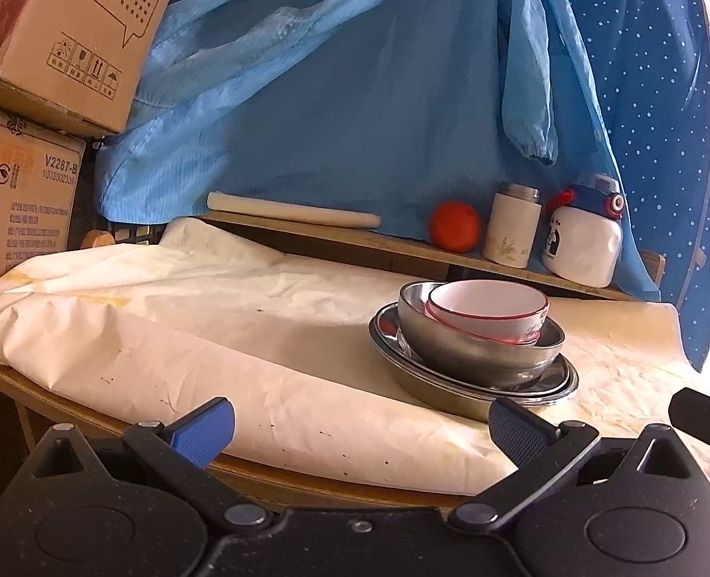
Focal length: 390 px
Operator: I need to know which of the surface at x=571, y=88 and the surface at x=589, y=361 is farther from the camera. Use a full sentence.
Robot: Ranking the surface at x=571, y=88 and the surface at x=589, y=361 by depth, the farther comes out as the surface at x=571, y=88.
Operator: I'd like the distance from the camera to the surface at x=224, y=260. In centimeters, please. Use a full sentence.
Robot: The distance from the camera to the surface at x=224, y=260 comes out to 50.6cm.
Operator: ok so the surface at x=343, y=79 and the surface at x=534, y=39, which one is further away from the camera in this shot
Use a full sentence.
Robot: Between the surface at x=534, y=39 and the surface at x=343, y=79, the one that lies farther from the camera is the surface at x=343, y=79.
